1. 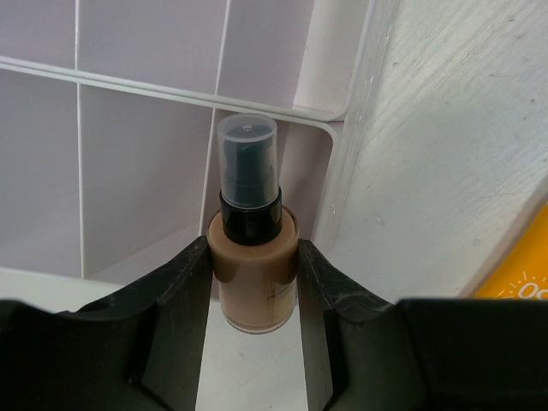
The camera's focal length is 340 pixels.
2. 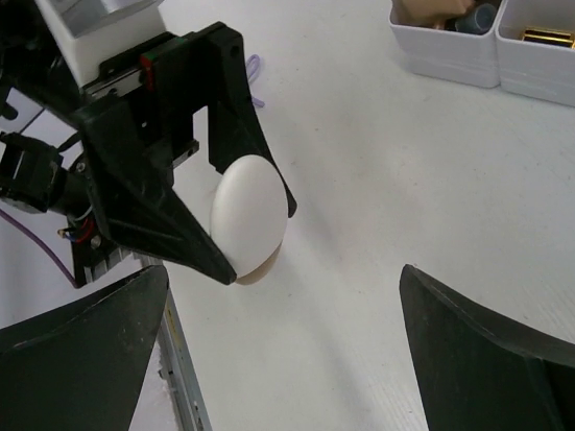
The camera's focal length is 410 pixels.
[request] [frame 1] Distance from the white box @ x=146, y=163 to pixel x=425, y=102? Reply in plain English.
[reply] About 15.4 cm.
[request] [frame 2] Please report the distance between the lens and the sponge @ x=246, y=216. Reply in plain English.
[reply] 23.5 cm.
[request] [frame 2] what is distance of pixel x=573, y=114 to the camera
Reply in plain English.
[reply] Its depth is about 32.3 cm.
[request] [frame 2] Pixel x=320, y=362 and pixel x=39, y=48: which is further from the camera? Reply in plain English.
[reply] Pixel x=320, y=362 sits farther back.
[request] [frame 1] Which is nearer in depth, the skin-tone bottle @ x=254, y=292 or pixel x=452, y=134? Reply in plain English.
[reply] The skin-tone bottle @ x=254, y=292 sits closer.
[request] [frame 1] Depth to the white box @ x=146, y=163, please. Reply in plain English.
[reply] 17.6 cm.
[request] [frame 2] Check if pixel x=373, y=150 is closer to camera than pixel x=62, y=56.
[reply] no
